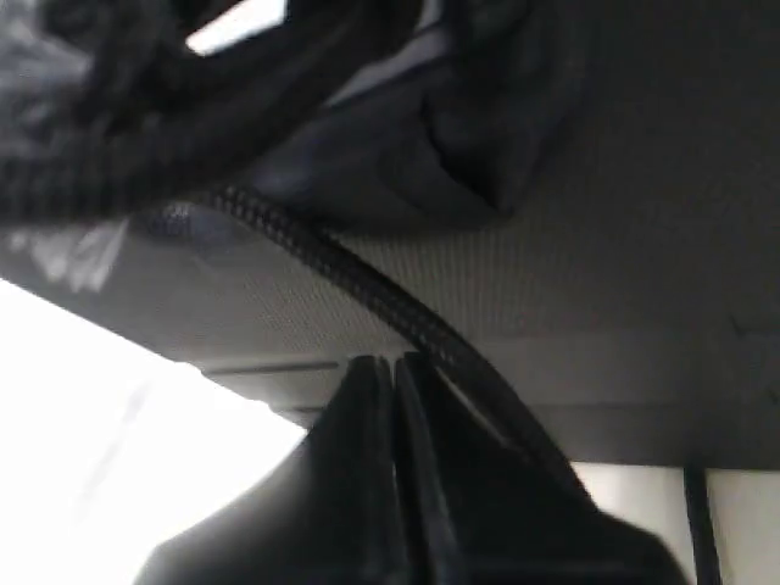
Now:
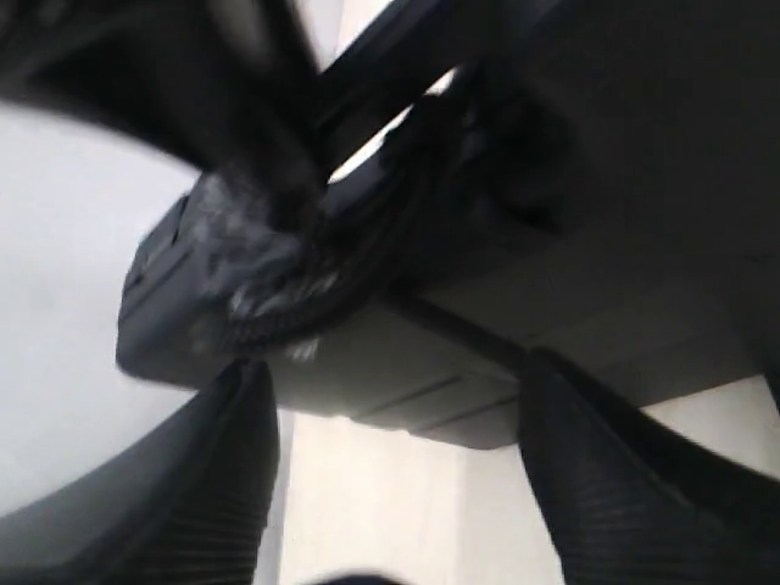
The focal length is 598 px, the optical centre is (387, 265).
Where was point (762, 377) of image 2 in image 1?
[680, 471]
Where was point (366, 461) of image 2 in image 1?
[223, 427]
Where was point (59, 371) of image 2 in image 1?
out of view
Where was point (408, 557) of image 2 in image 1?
hidden
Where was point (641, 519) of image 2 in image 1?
on the gripper
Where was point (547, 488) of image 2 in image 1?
on the gripper
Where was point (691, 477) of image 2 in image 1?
on the gripper
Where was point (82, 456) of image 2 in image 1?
out of view
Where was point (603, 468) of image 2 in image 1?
on the gripper
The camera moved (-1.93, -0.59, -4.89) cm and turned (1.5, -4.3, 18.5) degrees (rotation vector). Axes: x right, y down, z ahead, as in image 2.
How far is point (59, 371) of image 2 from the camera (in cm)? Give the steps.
Same point in image 1: out of view, so can't triangulate
Estimated depth ~ 40.2 cm
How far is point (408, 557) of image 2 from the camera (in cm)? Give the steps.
Same point in image 1: hidden, so can't triangulate
Estimated depth ~ 35.9 cm
